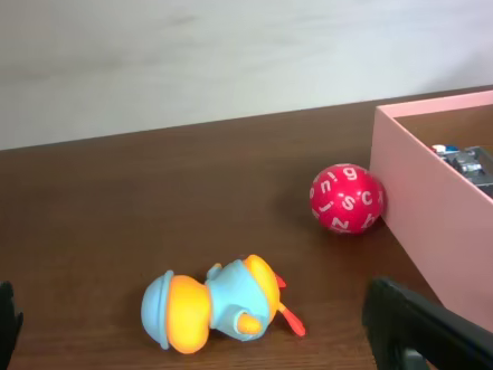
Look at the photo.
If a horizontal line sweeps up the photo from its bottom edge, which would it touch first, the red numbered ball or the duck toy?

The duck toy.

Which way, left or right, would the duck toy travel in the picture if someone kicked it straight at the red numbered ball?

Right.

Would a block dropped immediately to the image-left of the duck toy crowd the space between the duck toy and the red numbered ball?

No.

